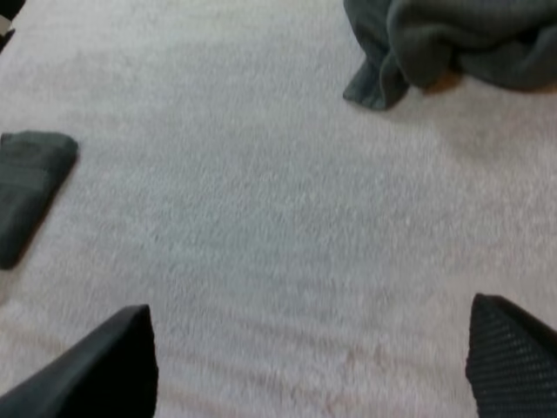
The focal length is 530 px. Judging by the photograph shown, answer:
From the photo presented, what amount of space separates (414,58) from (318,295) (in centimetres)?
21.1

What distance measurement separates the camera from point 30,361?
1.625 feet

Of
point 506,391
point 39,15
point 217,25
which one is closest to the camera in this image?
point 506,391

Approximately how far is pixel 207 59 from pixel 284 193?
8.82 inches

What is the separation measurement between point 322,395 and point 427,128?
0.241 meters

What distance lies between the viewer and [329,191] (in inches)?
18.46

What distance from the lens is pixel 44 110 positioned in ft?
2.223

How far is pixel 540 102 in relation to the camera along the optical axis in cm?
43.7

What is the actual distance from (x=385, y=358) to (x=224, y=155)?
260mm

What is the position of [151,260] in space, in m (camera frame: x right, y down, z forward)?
(-0.125, 0.041, 0.502)

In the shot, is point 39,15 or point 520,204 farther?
point 39,15

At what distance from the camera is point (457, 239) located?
407 mm

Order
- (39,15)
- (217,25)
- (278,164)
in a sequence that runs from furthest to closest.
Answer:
(39,15)
(217,25)
(278,164)

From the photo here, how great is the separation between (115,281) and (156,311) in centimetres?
6.1

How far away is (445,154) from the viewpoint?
0.446 m

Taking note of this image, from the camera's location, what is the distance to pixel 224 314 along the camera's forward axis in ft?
1.466

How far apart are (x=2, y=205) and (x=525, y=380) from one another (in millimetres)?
575

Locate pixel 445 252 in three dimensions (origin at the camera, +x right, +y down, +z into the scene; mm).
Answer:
(122, 27, 406)

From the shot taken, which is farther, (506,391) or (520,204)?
(520,204)

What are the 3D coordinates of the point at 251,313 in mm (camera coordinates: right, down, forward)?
(-27, 80, 438)

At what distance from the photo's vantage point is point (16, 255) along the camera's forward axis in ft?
1.833

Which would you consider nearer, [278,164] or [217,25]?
[278,164]

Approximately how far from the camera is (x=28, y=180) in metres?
0.573
